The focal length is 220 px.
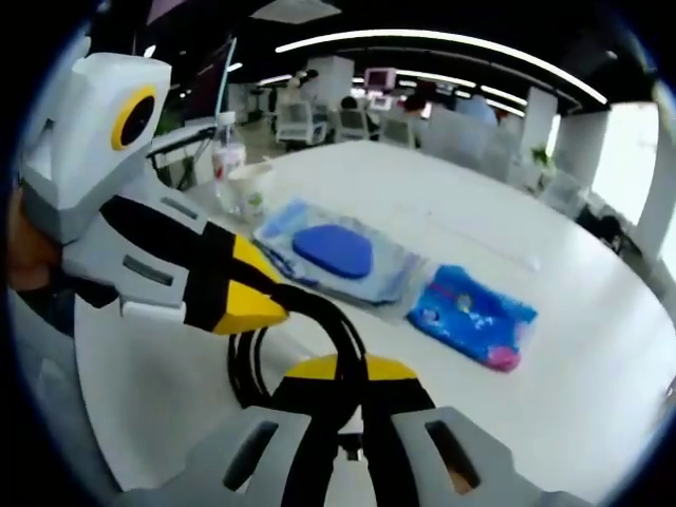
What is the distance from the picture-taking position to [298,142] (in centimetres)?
248.2

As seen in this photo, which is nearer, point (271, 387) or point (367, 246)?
point (271, 387)

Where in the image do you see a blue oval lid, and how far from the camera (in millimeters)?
(332, 254), 262 millimeters

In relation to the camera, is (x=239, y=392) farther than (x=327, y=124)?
No

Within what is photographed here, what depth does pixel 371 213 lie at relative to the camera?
37.8 centimetres

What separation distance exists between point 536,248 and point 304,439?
0.51 meters

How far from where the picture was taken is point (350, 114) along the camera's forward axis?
2381 mm

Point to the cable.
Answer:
[336, 317]

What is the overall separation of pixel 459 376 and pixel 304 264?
0.666 ft

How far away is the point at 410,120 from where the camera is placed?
1.80 meters

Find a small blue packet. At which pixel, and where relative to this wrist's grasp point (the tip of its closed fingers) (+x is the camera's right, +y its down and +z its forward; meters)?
[473, 315], offset (0.118, 0.004, 0.073)

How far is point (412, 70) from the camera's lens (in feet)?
12.40

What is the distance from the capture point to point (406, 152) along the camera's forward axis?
0.84 meters

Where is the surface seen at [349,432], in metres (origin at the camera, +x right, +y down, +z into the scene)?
(0.001, 0.127, 0.126)

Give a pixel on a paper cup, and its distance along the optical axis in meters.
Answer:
[245, 189], 0.284 meters

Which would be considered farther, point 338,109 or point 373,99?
point 373,99

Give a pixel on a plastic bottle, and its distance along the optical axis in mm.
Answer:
(225,157), 290 mm

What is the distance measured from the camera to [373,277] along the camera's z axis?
242mm

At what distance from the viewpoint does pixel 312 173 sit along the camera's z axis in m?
0.53

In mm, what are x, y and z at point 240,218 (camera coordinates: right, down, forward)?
(-181, -66, 342)

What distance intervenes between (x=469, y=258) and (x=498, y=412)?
22.5 centimetres

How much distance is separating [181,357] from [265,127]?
17.647 feet
